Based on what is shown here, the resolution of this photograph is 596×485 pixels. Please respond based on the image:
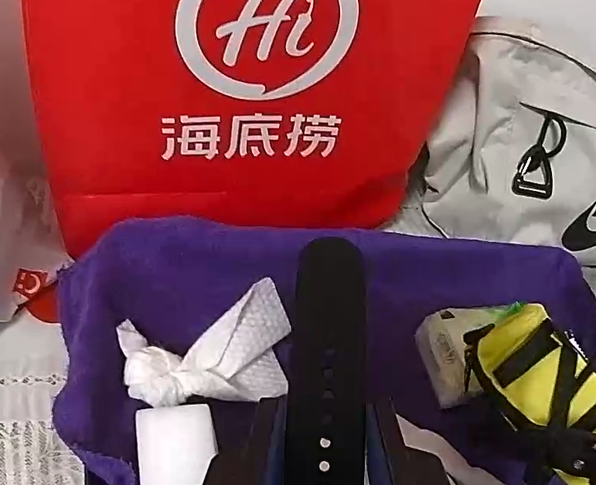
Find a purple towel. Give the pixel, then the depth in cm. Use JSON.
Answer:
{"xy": [208, 266], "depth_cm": 26.8}

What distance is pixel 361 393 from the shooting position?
118mm

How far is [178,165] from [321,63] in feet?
0.303

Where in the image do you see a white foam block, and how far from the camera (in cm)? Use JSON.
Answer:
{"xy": [175, 452], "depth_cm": 15.8}

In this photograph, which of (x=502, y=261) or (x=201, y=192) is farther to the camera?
(x=502, y=261)

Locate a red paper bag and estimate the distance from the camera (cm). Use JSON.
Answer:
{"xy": [246, 11], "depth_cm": 19.6}

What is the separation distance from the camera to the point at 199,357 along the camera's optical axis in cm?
22.4

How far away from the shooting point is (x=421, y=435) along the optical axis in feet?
0.663

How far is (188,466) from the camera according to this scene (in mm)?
154

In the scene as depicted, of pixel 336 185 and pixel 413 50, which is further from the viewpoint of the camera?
pixel 336 185

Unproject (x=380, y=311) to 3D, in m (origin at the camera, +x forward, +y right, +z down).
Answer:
(0.293, 0.052, 0.043)

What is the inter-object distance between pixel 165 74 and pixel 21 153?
0.183 m

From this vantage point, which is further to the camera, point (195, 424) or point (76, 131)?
point (76, 131)

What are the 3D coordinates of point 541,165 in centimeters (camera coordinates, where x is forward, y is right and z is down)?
(31.2, 17.6, -6.0)

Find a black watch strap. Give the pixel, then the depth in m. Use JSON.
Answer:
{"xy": [328, 312], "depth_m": 0.133}

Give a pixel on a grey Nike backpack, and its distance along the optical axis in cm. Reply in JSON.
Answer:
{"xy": [579, 158], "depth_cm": 30.8}

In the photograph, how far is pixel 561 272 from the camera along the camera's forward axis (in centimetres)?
32.1

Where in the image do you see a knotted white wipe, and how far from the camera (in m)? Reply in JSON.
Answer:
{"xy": [208, 359], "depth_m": 0.225}

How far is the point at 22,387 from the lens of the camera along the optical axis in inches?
8.44

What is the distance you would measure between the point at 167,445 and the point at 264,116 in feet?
0.540

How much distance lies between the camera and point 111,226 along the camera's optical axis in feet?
0.877

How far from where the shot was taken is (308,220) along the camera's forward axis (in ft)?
0.998

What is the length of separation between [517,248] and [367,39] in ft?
0.632
